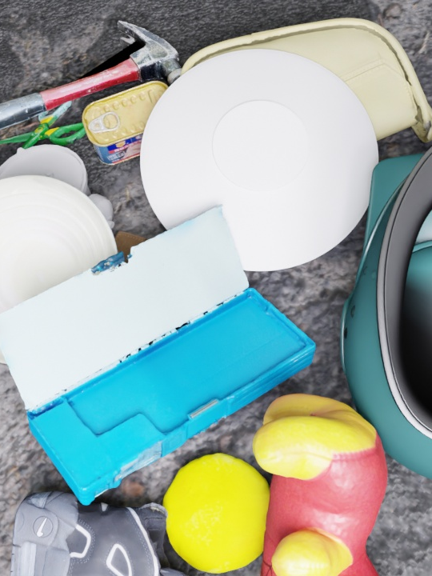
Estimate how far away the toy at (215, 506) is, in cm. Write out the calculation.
Opposite edges: (215, 453), (215, 574)
Physical size ~ 9.8 cm
Size in pixels = 574 - 453 = 121 px
Focal length ~ 730 px
Depth = focal length * physical size / size in pixels = 730 * 9.8 / 121 = 59.1 cm
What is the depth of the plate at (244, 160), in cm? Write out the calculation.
Opposite edges: (139, 160), (378, 160)
Physical size ~ 22.7 cm
Size in pixels = 378 - 139 = 239 px
Depth = focal length * physical size / size in pixels = 730 * 22.7 / 239 = 69.3 cm
